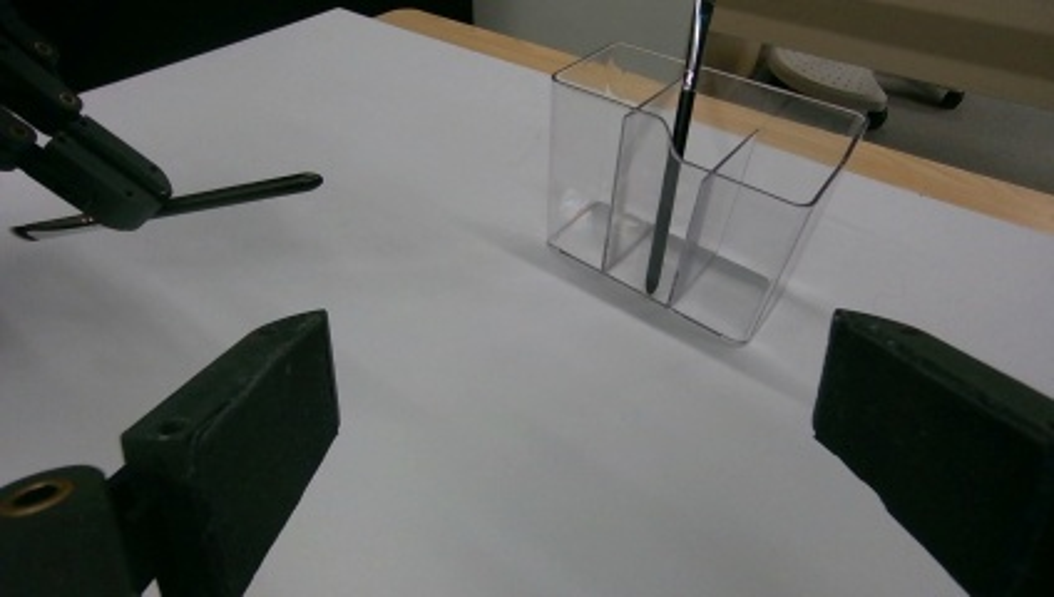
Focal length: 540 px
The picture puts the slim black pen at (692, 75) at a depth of 25.8 centimetres.
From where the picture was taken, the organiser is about 25.8 centimetres away.
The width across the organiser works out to 12.7 centimetres.
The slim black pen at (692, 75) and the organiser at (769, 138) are 4.7 centimetres apart.
